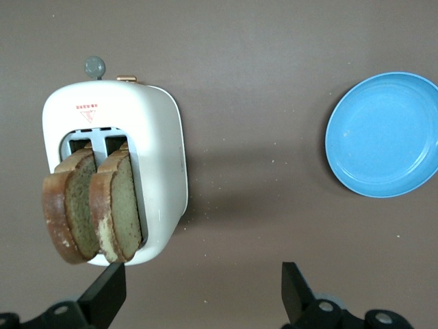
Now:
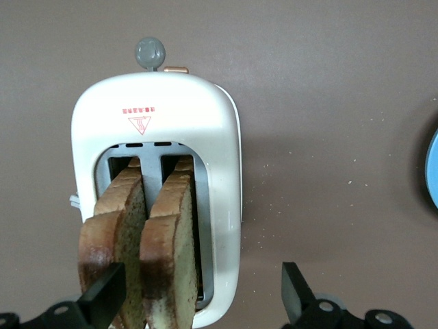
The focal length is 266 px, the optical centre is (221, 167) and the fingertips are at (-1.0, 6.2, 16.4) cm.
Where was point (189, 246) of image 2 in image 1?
[130, 199]
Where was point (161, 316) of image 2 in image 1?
[105, 231]
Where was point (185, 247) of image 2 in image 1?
[125, 197]
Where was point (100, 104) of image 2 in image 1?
[61, 103]
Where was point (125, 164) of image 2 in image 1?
[82, 146]
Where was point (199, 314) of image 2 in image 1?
[139, 251]
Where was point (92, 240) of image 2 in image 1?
[50, 185]
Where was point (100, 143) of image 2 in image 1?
[62, 130]
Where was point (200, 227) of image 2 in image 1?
[136, 186]
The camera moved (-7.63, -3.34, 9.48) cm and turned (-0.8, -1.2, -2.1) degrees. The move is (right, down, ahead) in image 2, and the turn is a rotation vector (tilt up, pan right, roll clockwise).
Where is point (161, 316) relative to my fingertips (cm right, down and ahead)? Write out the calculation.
Same point in image 1: (105, 231)
Lens distortion: small
With the camera's turn undone = (105, 231) rotated by (0.8, 1.2, 2.1) degrees = (110, 222)
Disparity in y = 222 - 316 = -94 px
Pixels from centre = 222 - 167 = 55 px
Depth = (focal length * move down - pixels from centre * move ahead) / disparity = (266 * (-3.34) - 55 * 9.48) / (-94) = (-888.44 - 521.4) / (-94) = -1409.84 / (-94) = 15.0 cm
Right of the camera = (x - centre x) * depth / focal length = (161 - 221) * 15.0 / 266 = -3.4 cm
Down from the camera = (y - centre y) * depth / focal length = (316 - 167) * 15.0 / 266 = 8.4 cm
From the fingertips = (right, down, depth) - fingertips = (-3.4, 8.4, 15.0) - (-1.0, 6.2, 16.4) = (-2.4, 2.2, -1.4) cm
Would closing now pinch that exact spot? no
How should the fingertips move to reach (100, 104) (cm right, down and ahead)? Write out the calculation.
Same point in image 1: (61, 103)
Lens distortion: small
With the camera's turn undone = (61, 103) rotated by (0.8, 1.2, 2.1) degrees = (70, 94)
Disparity in x = 70 - 100 = -30 px
Pixels from centre = 70 - 221 = -151 px
Depth = (focal length * move right - pixels from centre * move ahead) / disparity = (266 * (-7.63) - (-151) * 9.48) / (-30) = (-2029.58 - (-1431.48)) / (-30) = -598.1 / (-30) = 19.9 cm
Right of the camera = (x - centre x) * depth / focal length = (100 - 221) * 19.9 / 266 = -9.1 cm
Down from the camera = (y - centre y) * depth / focal length = (104 - 167) * 19.9 / 266 = -4.7 cm
From the fingertips = (right, down, depth) - fingertips = (-9.1, -4.7, 19.9) - (-1.0, 6.2, 16.4) = (-8.1, -10.9, 3.5) cm
Would closing now pinch that exact spot? no
